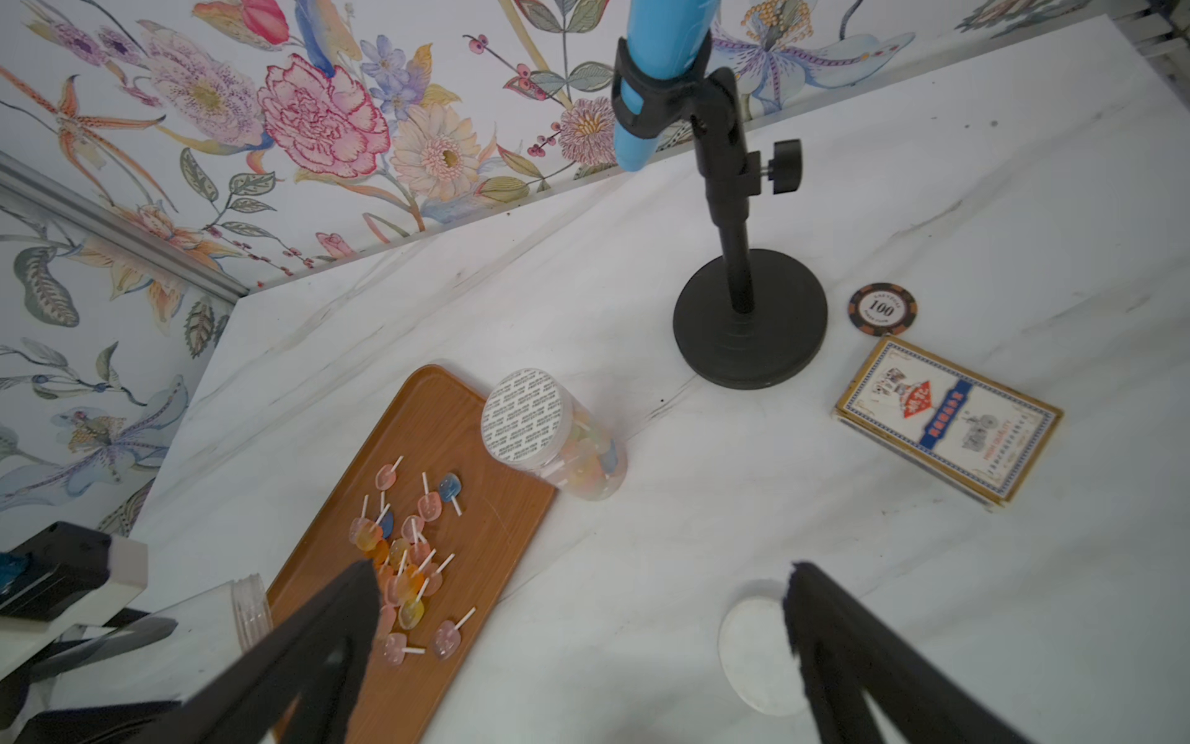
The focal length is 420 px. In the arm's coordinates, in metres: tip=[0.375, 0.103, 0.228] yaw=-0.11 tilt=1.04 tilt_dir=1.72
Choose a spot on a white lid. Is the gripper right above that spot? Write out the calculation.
White lid: pixel (755, 651)
Where the gripper would land: (718, 609)
Error right in the picture ≈ 0.019 m
Error up in the picture ≈ -0.020 m
Picture right, in the arm's axes = (cos(yaw), sin(yaw)) = (cos(-0.11), sin(-0.11)) = (0.994, -0.110)
Picture up, in the arm's axes = (-sin(yaw), cos(yaw)) = (0.110, 0.994)
Move = error right × picture right + error up × picture up = 0.019 × (0.994, -0.110) + (-0.020) × (0.110, 0.994) = (0.017, -0.022) m
New position = tip + move = (0.375, 0.103) + (0.017, -0.022) = (0.392, 0.081) m
Length of the move = √(0.017² + (-0.022)²) = 0.028 m
Lined up (within 0.02 m)? 0.028 ≥ 0.02, so no
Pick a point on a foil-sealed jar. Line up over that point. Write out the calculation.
Foil-sealed jar: pixel (523, 419)
Where the gripper would land: (718, 609)
Error right in the picture ≈ -0.077 m
Error up in the picture ≈ 0.085 m
Picture right, in the arm's axes = (cos(yaw), sin(yaw)) = (cos(-0.11), sin(-0.11)) = (0.994, -0.110)
Picture up, in the arm's axes = (-sin(yaw), cos(yaw)) = (0.110, 0.994)
Move = error right × picture right + error up × picture up = -0.077 × (0.994, -0.110) + 0.085 × (0.110, 0.994) = (-0.067, 0.093) m
New position = tip + move = (0.375, 0.103) + (-0.067, 0.093) = (0.308, 0.196) m
Length of the move = √((-0.067)² + 0.093²) = 0.115 m
Lined up before moving (within 0.02 m)? 0.115 ≥ 0.02, so no
